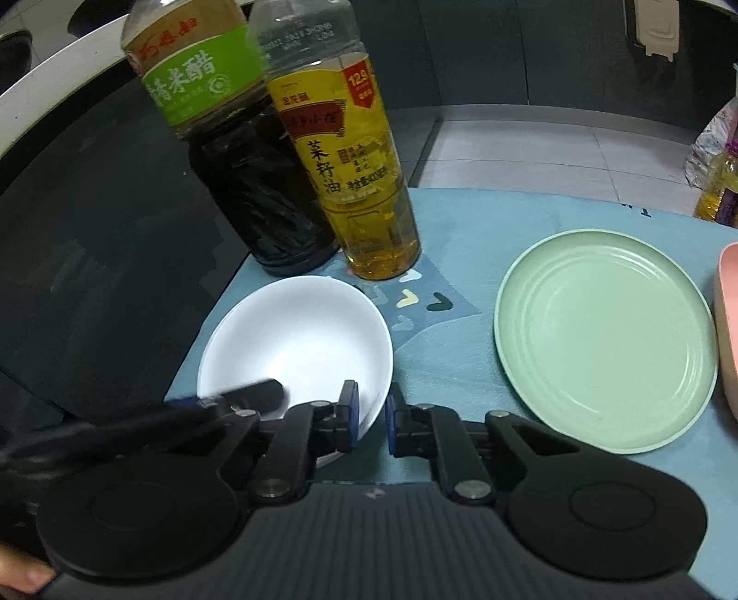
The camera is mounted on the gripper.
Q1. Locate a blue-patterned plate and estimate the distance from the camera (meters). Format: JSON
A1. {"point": null, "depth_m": null}

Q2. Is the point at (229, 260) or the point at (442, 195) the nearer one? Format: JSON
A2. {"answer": "point at (442, 195)"}

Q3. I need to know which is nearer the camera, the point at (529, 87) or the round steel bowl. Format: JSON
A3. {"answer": null}

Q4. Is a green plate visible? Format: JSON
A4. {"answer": true}

